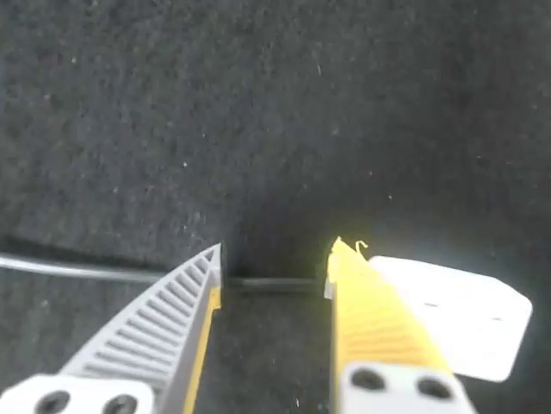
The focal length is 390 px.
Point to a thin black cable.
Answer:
(87,272)

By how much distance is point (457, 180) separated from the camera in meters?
0.13

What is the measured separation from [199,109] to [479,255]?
0.11 m

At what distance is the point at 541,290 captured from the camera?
141mm

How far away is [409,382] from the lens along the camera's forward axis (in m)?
0.07

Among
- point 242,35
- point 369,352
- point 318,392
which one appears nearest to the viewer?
point 369,352

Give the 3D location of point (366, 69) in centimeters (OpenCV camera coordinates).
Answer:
(3.2, -4.2, 12.5)

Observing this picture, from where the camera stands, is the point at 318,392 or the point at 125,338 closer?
the point at 125,338

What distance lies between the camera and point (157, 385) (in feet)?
0.25

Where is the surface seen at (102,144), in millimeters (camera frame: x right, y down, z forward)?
(-51, -18, 123)

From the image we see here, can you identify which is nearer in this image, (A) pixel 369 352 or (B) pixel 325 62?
(A) pixel 369 352

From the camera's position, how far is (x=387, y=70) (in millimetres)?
126

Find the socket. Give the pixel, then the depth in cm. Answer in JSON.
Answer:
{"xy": [456, 315], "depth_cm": 13.5}

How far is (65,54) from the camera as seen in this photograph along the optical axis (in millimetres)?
118

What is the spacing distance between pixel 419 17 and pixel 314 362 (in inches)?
4.74

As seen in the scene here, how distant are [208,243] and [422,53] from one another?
0.09m

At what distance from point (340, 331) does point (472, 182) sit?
79mm

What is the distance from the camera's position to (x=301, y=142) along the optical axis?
12.7 centimetres

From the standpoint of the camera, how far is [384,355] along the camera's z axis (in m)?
0.08
